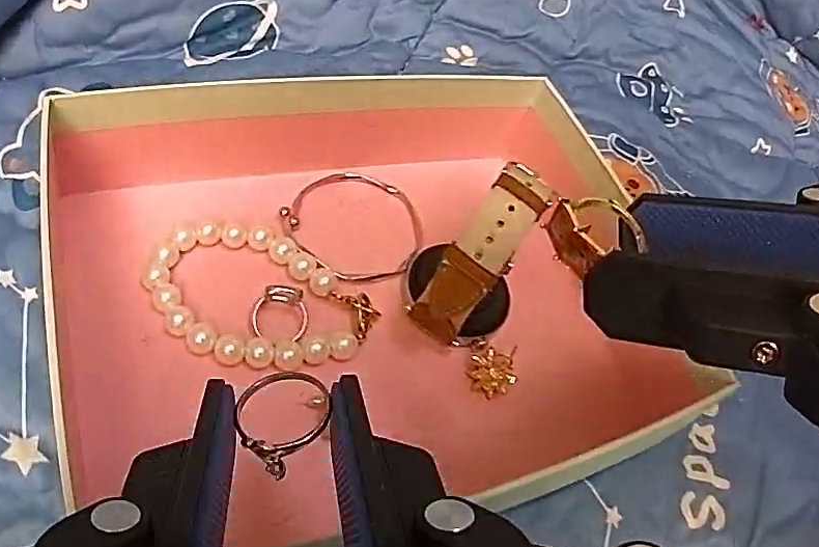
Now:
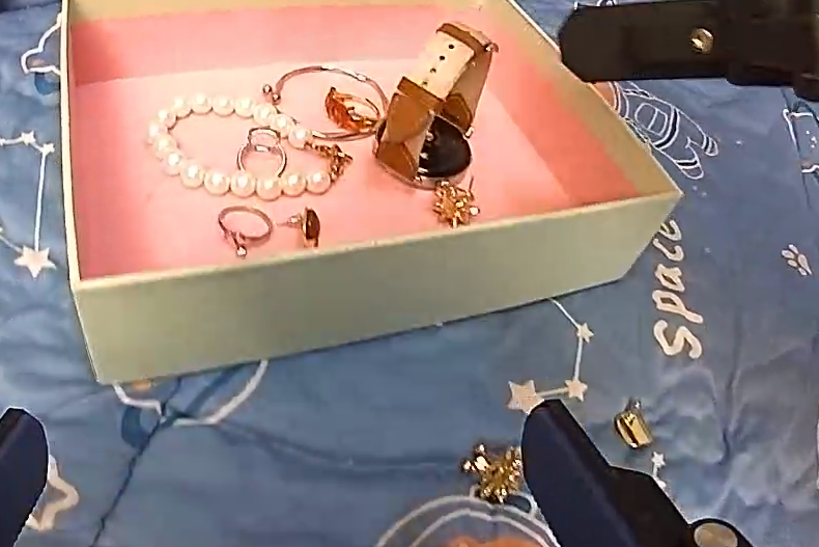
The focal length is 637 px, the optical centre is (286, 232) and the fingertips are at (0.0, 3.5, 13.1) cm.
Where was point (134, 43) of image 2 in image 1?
[128, 153]
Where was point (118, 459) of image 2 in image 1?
out of view
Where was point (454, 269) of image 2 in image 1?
[492, 484]
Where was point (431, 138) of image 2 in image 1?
[476, 306]
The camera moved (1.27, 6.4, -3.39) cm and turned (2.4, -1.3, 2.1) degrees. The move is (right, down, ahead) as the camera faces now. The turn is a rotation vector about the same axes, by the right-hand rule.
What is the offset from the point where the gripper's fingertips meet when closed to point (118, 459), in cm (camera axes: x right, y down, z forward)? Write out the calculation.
Same point in image 1: out of view, so can't triangulate
Estimated depth ≈ 16.1 cm
Right of the camera ≈ -4.5 cm
Down from the camera ≈ 6.2 cm
Offset = (right, down, depth) - fingertips = (-4.5, 6.2, 16.1) - (0.0, 3.5, 13.1) = (-4.5, 2.7, 3.0) cm
Would closing now pinch that exact spot? no
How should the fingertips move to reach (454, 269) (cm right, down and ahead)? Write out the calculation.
Same point in image 1: (492, 484)
Lens distortion: too large to triangulate
Estimated depth ≈ 17.9 cm
Right of the camera ≈ 4.9 cm
Down from the camera ≈ 1.1 cm
Offset = (right, down, depth) - fingertips = (4.9, 1.1, 17.9) - (0.0, 3.5, 13.1) = (4.9, -2.4, 4.8) cm
Would closing now pinch that exact spot? no
